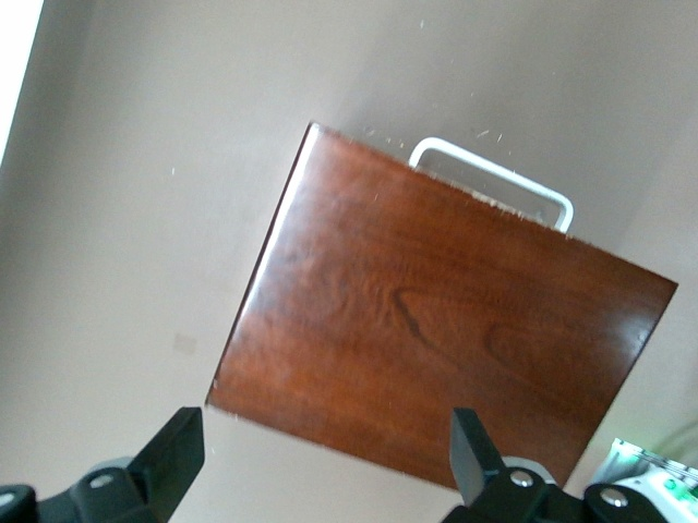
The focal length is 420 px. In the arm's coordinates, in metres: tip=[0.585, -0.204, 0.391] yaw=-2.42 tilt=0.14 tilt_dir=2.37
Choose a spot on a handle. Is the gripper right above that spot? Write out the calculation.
Handle: at (437, 144)
Where the gripper would land: (336, 289)
Offset right in the image ≈ 0.127 m
Offset up in the image ≈ 0.124 m
Image right, in the arm's axes = (cos(yaw), sin(yaw)) = (cos(-2.42), sin(-2.42)) = (-0.751, -0.661)
Image up, in the arm's axes = (-sin(yaw), cos(yaw)) = (0.661, -0.751)
Move = offset right · image right + offset up · image up = 0.127 · (-0.751, -0.661) + 0.124 · (0.661, -0.751) = (-0.013, -0.177) m
Target = tip + move = (0.585, -0.204) + (-0.013, -0.177) = (0.572, -0.381) m
Length of the move = √((-0.013)² + (-0.177)²) = 0.177 m
Lined up (within 0.02 m)? 0.177 ≥ 0.02, so no
